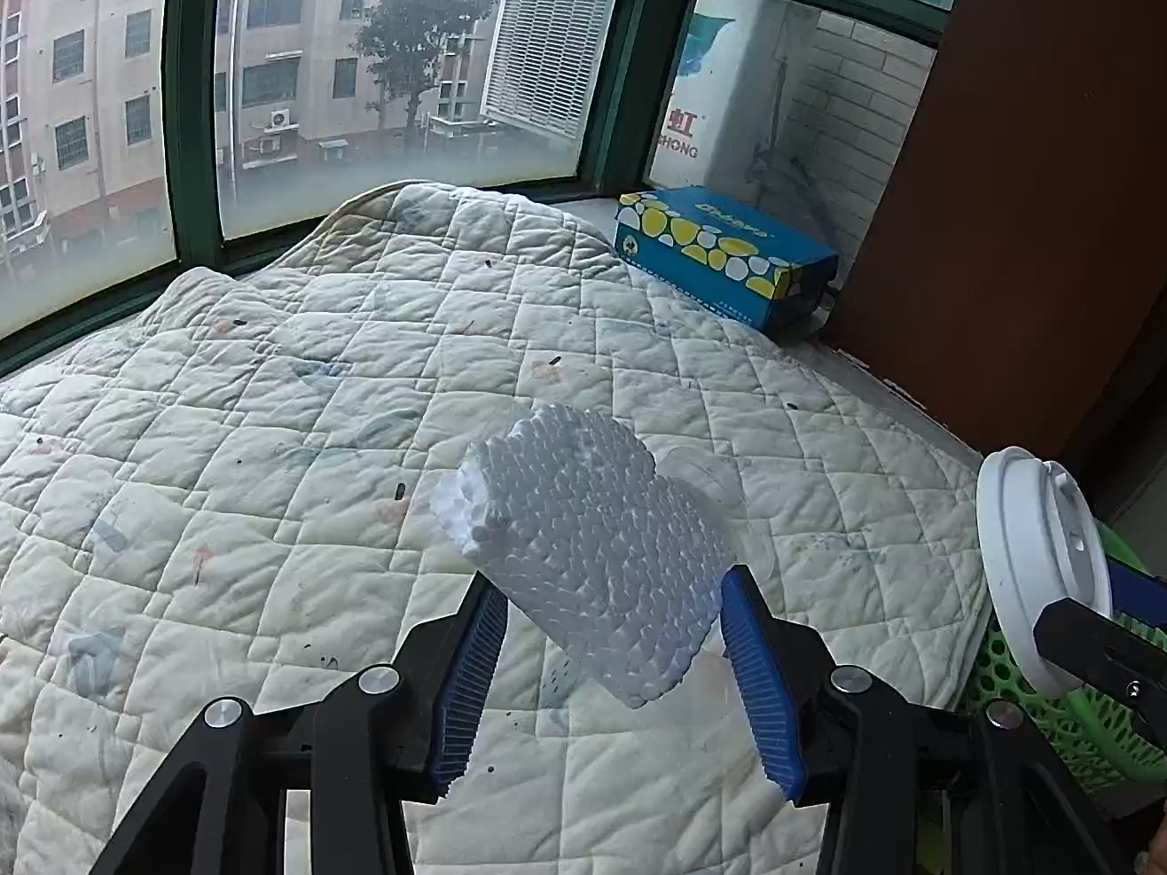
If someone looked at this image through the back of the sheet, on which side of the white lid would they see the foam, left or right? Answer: right
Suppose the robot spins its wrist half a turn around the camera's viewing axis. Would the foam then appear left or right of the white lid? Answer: right
